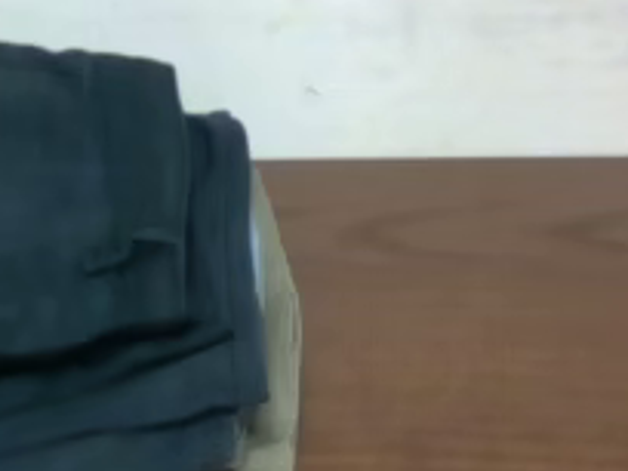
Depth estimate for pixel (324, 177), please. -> 23.3 in.
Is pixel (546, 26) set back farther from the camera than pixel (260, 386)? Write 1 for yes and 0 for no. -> 1
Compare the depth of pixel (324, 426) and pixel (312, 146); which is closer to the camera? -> Pixel (324, 426).
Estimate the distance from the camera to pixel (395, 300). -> 18.5 in.
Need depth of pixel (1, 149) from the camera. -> 16.7 in.
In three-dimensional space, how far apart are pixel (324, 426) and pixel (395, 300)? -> 3.9 in.
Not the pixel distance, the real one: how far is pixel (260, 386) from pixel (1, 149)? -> 6.5 in.
